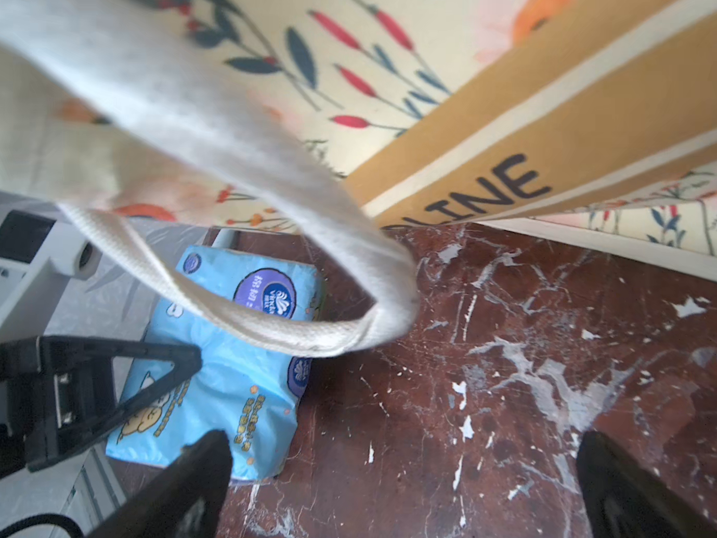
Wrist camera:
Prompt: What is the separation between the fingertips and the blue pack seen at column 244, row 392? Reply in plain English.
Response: The distance from the fingertips to the blue pack seen at column 244, row 392 is 18 cm.

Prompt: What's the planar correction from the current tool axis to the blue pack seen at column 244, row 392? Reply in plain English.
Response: To line the gripper up with the blue pack seen at column 244, row 392 in its own frame, it should move 11 cm to the left and 10 cm down.

